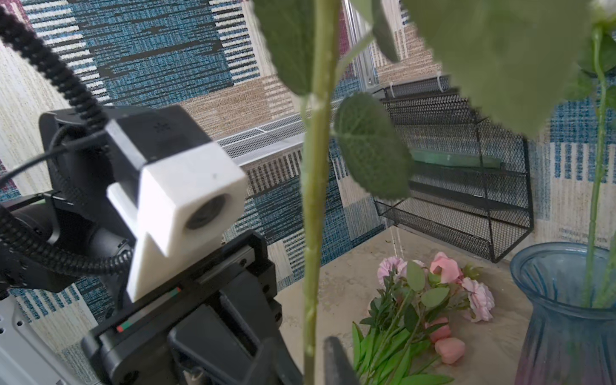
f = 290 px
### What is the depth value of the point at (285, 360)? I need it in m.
0.139 m.

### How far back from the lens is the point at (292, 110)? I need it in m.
0.769 m.

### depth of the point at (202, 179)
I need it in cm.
11.6 cm.

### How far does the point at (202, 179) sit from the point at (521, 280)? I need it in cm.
33.2 cm.

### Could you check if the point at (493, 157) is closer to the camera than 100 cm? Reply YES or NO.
YES.

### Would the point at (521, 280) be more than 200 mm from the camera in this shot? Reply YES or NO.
YES.

